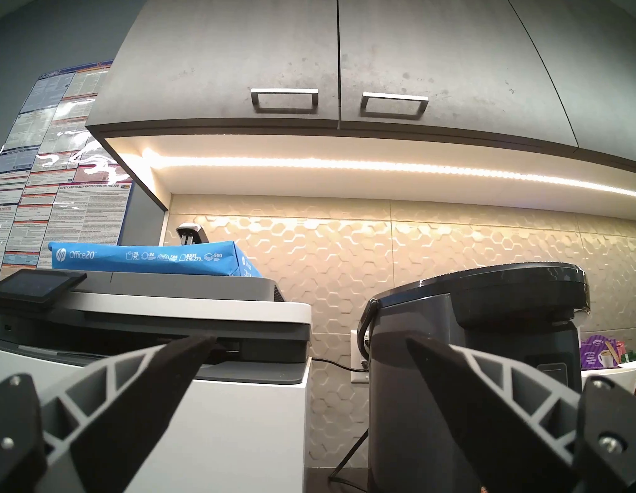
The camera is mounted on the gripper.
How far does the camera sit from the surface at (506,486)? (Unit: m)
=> 0.060
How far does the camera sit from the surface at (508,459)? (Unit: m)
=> 0.060
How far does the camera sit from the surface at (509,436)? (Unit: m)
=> 0.061
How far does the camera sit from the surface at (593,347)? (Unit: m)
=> 0.657
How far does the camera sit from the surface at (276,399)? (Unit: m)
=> 0.239
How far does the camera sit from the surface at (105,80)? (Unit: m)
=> 0.518
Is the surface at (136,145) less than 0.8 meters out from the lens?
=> Yes.
